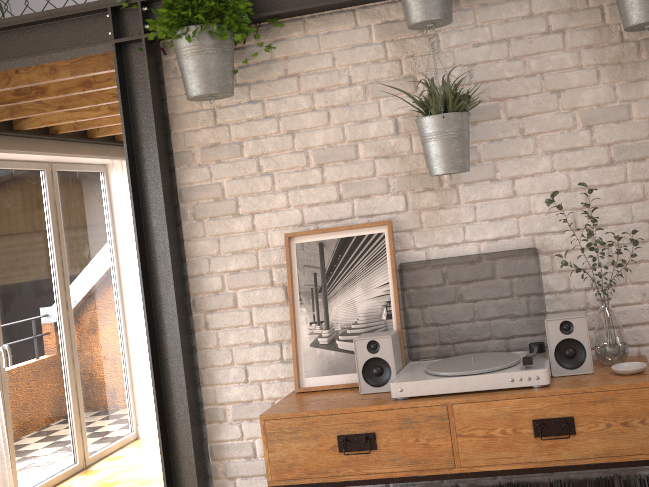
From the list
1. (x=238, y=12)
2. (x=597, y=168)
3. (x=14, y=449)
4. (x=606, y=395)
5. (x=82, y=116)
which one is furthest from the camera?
(x=14, y=449)

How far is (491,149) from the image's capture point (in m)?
3.16

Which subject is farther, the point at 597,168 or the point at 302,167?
the point at 302,167

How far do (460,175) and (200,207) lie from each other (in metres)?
1.02

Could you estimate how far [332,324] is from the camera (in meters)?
3.27

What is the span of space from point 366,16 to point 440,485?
1751mm

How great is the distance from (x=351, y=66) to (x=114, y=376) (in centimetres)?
468

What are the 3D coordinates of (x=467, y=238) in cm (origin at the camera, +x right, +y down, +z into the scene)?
(52, -2, 321)

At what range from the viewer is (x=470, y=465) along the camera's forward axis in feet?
9.16

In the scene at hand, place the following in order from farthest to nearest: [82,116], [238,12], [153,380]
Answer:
1. [82,116]
2. [153,380]
3. [238,12]

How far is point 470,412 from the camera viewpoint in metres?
2.78

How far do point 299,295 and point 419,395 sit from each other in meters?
0.67

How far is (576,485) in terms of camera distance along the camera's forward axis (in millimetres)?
3155

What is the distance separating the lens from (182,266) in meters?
3.52

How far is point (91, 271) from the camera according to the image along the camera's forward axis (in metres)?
7.10

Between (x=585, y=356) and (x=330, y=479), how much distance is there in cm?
91

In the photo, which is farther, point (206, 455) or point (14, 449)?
point (14, 449)

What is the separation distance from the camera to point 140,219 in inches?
138

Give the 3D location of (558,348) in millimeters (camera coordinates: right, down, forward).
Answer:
(767, 345, 2888)

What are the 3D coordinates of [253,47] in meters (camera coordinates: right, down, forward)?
(-0.27, -0.75, 3.39)

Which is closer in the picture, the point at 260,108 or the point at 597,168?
the point at 597,168

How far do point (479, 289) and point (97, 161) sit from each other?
4.64 metres

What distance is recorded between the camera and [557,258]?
312 cm
